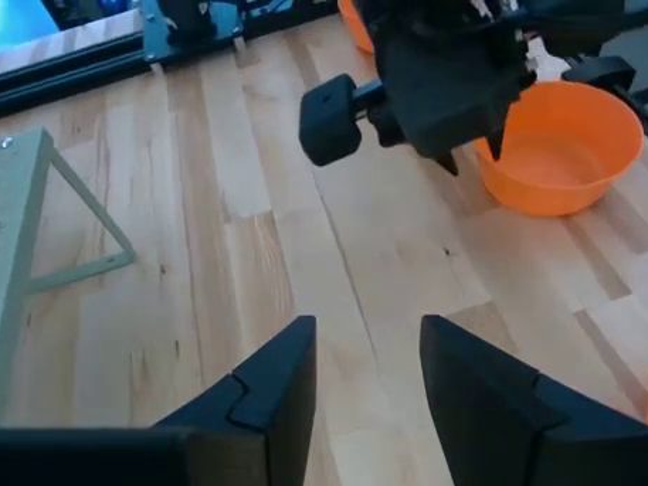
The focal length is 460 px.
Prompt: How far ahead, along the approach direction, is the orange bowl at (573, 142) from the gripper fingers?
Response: 297 millimetres

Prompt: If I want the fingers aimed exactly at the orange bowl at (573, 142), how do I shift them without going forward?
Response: Right: 193 millimetres, then up: 17 millimetres

